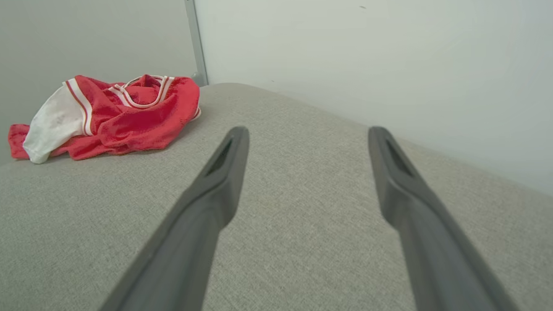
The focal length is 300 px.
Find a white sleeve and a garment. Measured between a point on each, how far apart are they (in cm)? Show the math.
White sleeve: at (58, 120), depth ≈ 41.9 cm
Garment: at (116, 119), depth ≈ 40.7 cm
Difference in the image plane ≈ 9.5 cm
Depth difference = 41.9 − 40.7 = 1.2 cm
Total distance = √(difference in the image plane² + depth difference²) = √(9.5² + 1.2²) = 9.6 cm
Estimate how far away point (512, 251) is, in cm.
27.8
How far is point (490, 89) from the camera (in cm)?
49.4
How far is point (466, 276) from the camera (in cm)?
6.0
